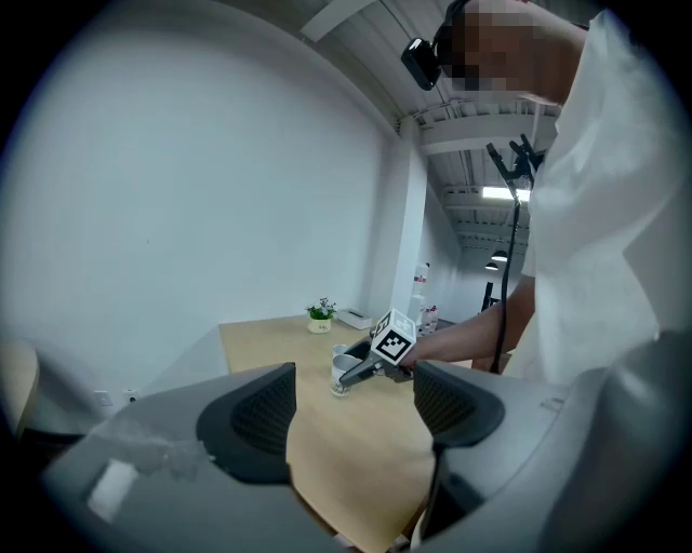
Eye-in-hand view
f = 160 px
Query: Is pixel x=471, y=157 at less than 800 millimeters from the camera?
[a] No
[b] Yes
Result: [a] No
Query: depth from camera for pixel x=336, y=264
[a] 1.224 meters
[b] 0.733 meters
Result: [a] 1.224 meters
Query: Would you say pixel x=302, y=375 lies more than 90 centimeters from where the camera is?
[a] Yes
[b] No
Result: [b] No
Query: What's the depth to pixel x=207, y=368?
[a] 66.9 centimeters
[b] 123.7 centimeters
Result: [a] 66.9 centimeters
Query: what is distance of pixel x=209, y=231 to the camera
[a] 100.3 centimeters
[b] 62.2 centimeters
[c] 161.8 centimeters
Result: [b] 62.2 centimeters
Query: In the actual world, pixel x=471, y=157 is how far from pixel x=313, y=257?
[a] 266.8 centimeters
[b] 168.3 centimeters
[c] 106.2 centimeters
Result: [a] 266.8 centimeters
